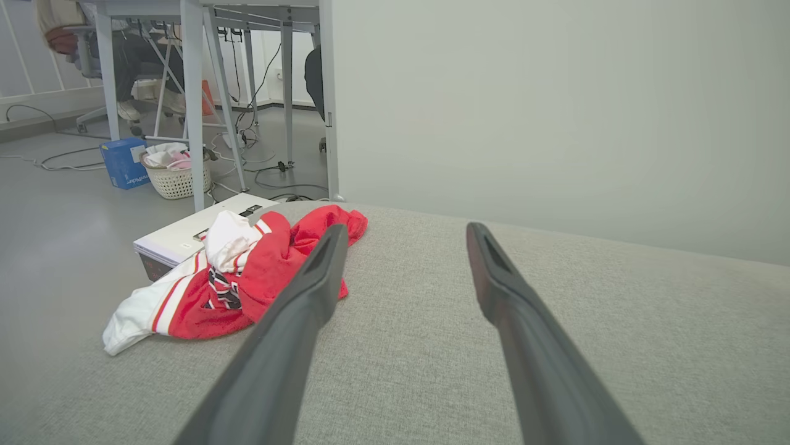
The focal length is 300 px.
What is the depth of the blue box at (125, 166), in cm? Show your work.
Real span ≈ 21.1 cm
Opposite edges: (121, 140), (130, 188)
Apparent span = √((130 - 121)² + (188 - 140)²) = 49 px
Depth = focal length × real span / apparent span = 300 × 21.1 / 49 = 129.2 cm
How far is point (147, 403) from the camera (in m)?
0.210
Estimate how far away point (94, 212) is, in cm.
116.5
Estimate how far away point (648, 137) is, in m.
0.541
